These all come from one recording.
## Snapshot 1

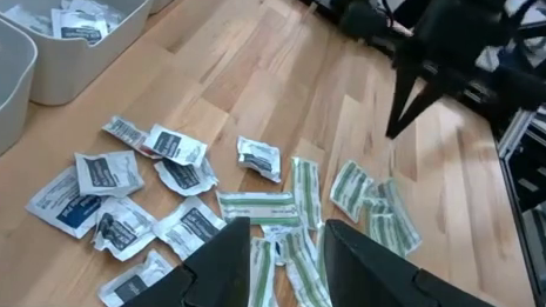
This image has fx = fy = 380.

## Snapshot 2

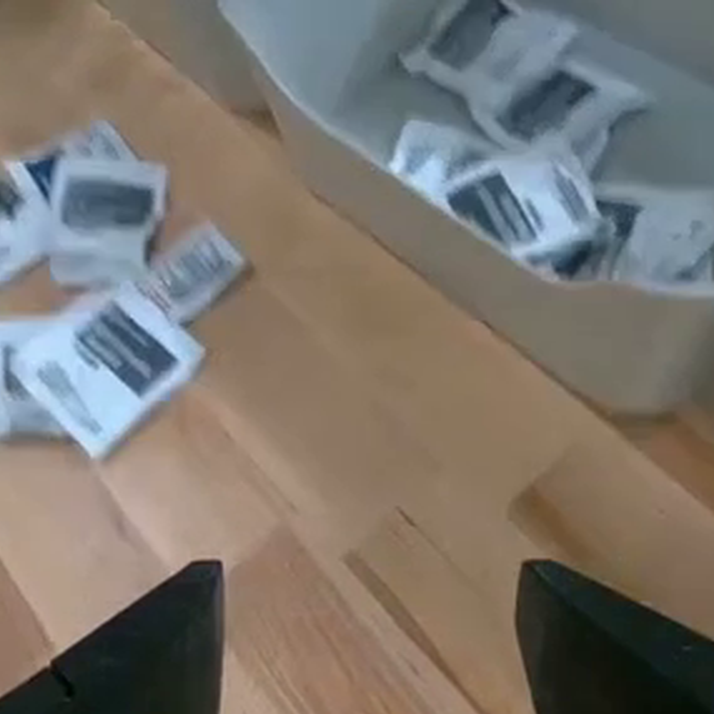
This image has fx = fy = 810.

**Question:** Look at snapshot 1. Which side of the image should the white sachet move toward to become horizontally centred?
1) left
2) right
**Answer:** 2

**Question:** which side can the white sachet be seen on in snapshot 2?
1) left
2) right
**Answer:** 1

